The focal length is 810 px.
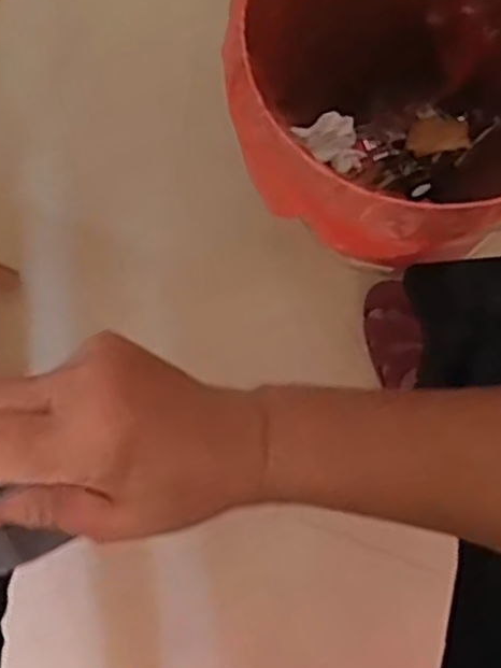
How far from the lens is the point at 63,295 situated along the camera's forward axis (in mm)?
951

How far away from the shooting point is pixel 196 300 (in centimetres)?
94.2

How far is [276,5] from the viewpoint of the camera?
70.5cm

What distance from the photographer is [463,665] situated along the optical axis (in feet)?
1.493

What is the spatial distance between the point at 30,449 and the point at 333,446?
0.116 m

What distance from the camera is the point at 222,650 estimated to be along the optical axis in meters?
0.827

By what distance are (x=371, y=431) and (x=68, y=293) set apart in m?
0.675

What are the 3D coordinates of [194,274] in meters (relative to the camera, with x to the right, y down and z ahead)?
(-0.063, -0.070, 0.932)

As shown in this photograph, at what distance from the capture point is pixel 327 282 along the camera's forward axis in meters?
0.884

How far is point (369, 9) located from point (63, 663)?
2.304 ft

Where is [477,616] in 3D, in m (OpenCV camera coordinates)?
(0.120, 0.145, 0.448)

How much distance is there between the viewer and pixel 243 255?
2.986 ft

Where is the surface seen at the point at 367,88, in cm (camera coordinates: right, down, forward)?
(12.9, -27.0, 86.1)

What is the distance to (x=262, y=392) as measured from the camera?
1.155 feet

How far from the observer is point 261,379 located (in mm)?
941

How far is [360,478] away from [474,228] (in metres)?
0.329
